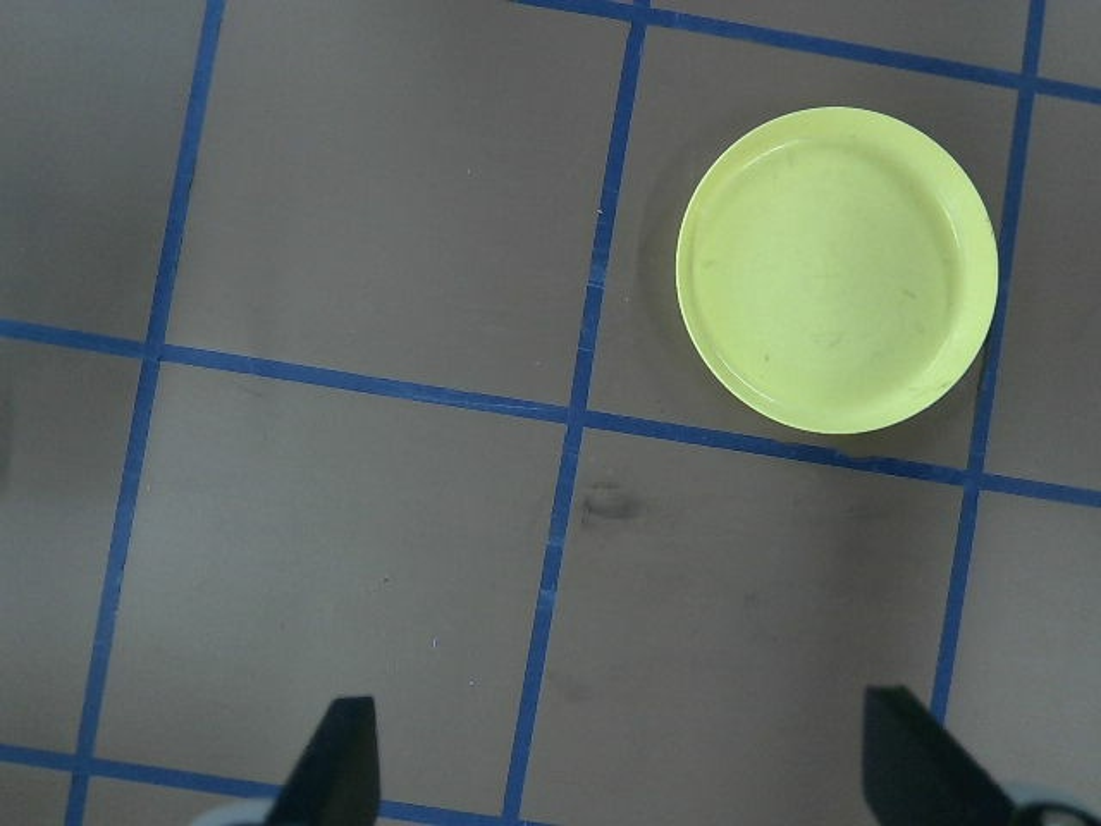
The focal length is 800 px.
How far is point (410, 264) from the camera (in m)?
0.46
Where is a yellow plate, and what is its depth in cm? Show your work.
Location: (838, 265)
Edge pixels: (836, 107), (836, 434)
Size in the image = 434 - 107 = 327 px
Actual size ≈ 18.5 cm
Distance = focal length × actual size / size in the image = 800 × 18.5 / 327 = 45.3 cm
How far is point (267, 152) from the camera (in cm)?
45.6
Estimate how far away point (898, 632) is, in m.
0.47
